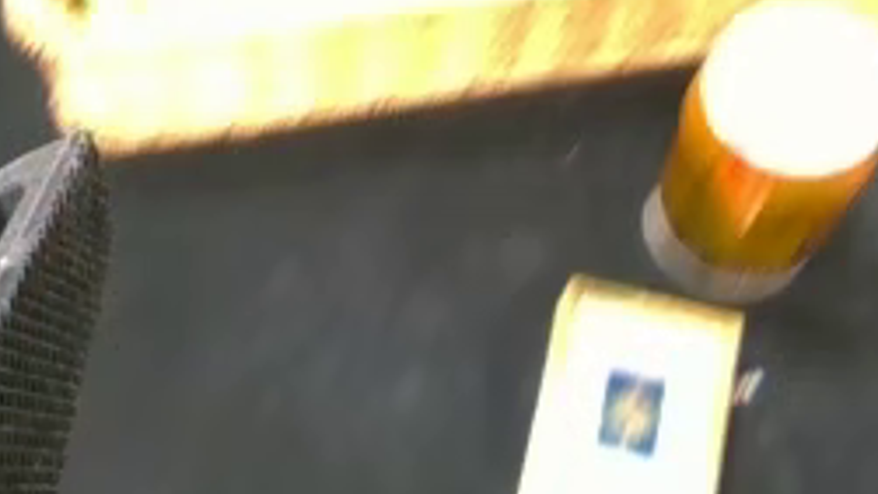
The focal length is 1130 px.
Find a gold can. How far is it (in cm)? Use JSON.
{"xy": [799, 85], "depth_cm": 35.8}
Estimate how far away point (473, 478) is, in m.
0.382
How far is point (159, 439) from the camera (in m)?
0.387
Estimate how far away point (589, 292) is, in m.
0.411
